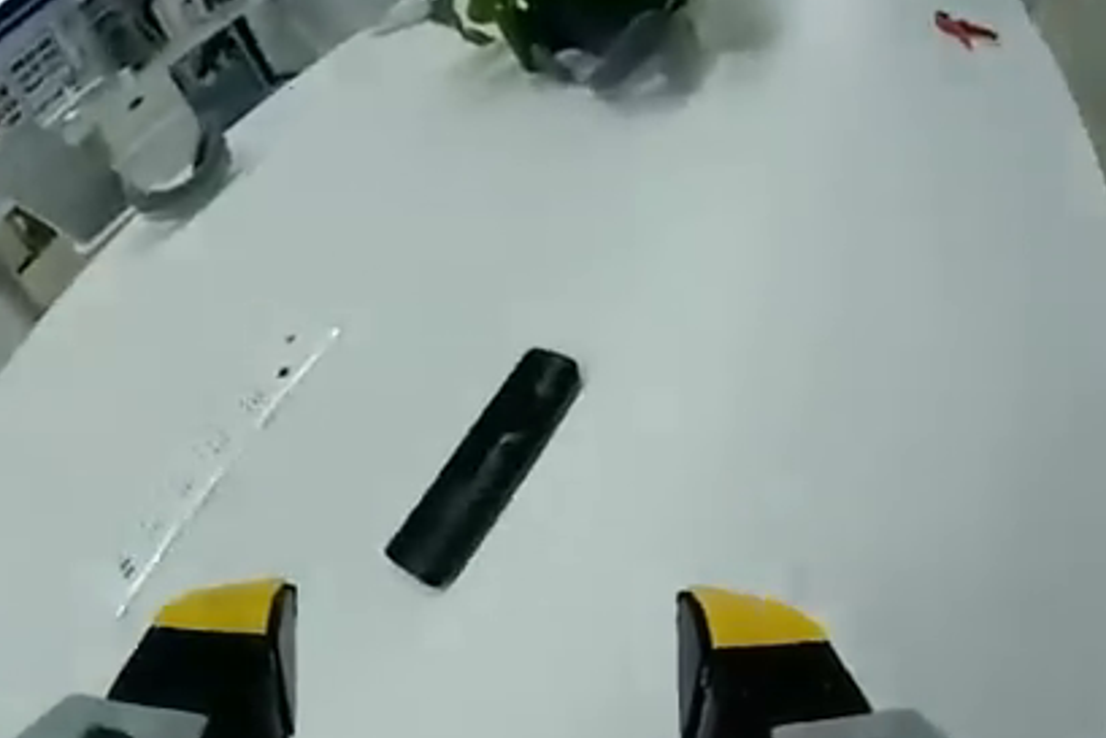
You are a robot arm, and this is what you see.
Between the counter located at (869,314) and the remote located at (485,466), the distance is 0.247 metres.
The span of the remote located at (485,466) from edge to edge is 0.042 metres.
